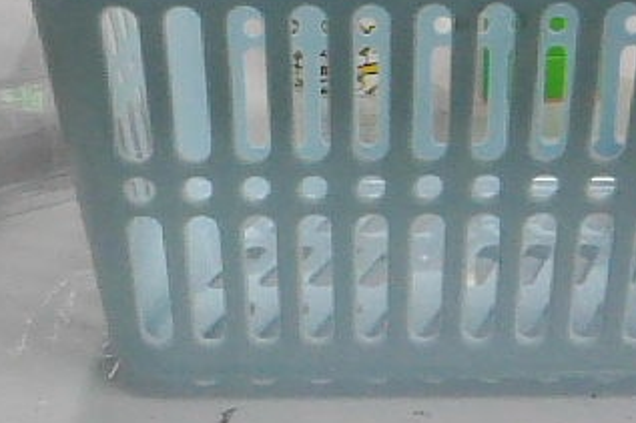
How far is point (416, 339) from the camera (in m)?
0.35
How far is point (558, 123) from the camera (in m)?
0.31
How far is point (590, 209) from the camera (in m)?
0.33
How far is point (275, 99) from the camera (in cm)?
31.1
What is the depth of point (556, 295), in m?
0.34
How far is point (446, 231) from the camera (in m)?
0.33
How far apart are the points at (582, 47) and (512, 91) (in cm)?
2.5
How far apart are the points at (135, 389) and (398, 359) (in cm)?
10.2
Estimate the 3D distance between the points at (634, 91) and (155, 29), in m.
0.15
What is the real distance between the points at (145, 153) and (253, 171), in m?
0.04
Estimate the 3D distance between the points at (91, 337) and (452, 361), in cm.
15.2
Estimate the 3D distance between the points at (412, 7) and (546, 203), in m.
0.08
